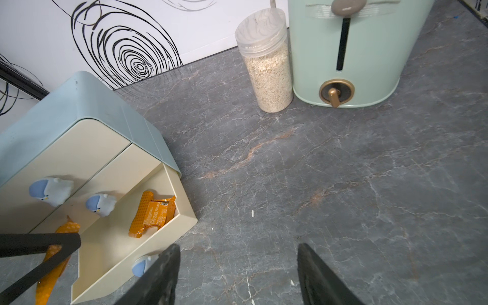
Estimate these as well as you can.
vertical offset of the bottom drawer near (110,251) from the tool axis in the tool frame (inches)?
7.0 down
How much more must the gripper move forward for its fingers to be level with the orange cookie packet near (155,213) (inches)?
5.2
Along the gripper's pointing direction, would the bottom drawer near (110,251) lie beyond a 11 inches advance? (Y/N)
N.
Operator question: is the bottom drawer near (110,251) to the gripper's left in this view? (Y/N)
Y.
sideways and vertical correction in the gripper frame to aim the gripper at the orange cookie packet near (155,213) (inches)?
5.2 left, then 4.3 down
